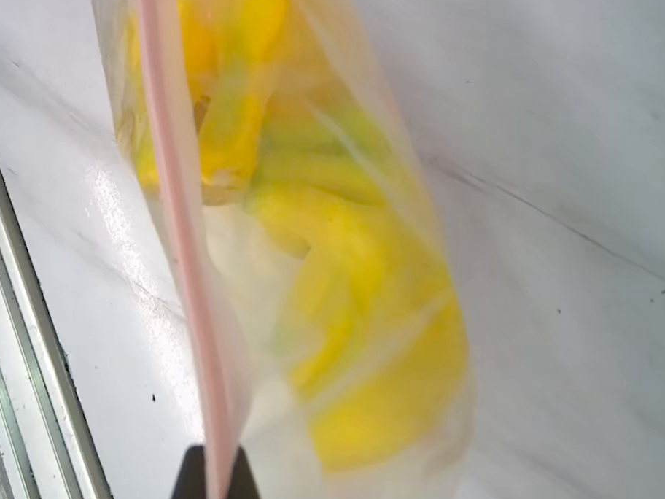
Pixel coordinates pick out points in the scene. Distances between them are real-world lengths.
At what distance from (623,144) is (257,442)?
239 mm

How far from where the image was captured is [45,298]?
304 mm

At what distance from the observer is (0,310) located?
0.304 meters

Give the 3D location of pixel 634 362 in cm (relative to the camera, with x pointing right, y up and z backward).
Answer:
(14.1, -5.0, -29.0)

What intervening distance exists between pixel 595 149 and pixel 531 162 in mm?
30

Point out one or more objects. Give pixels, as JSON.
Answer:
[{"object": "zip-top bag", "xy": [300, 77]}]

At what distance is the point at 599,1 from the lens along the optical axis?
0.968 feet

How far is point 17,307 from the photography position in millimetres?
304

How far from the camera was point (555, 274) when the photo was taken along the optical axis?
29.2cm

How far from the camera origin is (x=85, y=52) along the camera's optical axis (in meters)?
0.307

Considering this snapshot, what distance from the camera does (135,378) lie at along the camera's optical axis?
0.298 metres

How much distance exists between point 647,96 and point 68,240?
1.124ft

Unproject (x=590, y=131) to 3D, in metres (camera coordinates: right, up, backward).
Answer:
(0.129, 0.059, -0.294)

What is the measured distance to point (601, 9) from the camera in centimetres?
29.5
